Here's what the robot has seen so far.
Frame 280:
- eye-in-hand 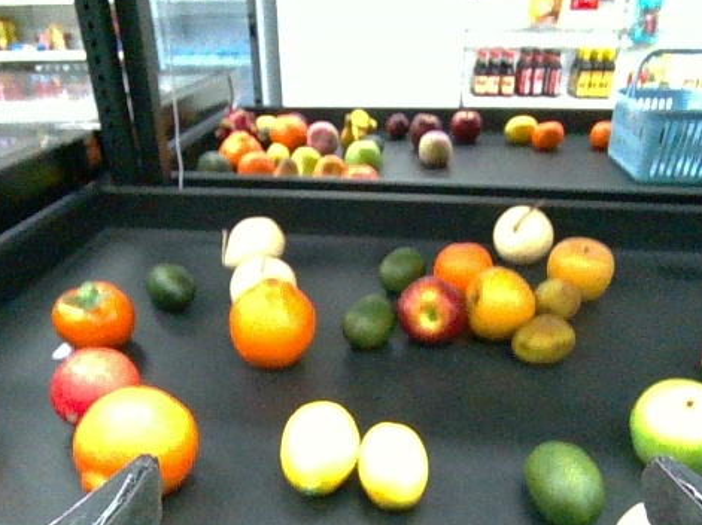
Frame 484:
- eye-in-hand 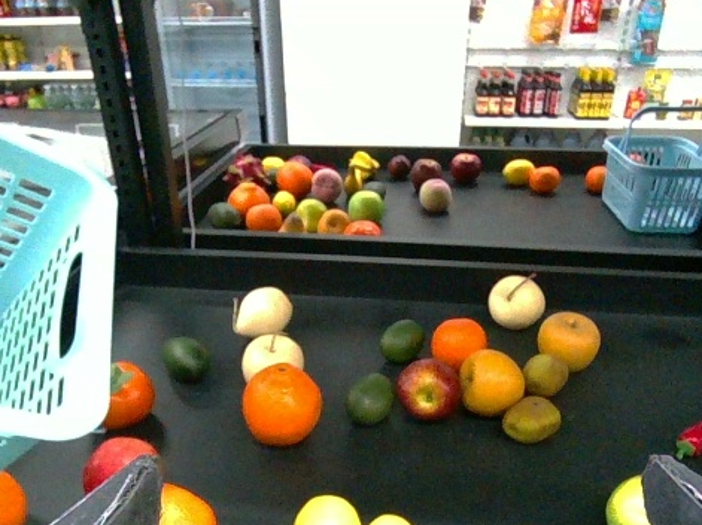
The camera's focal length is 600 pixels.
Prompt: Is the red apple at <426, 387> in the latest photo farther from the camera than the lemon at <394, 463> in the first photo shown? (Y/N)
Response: Y.

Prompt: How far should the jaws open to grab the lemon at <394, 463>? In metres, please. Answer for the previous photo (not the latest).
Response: 0.059 meters.

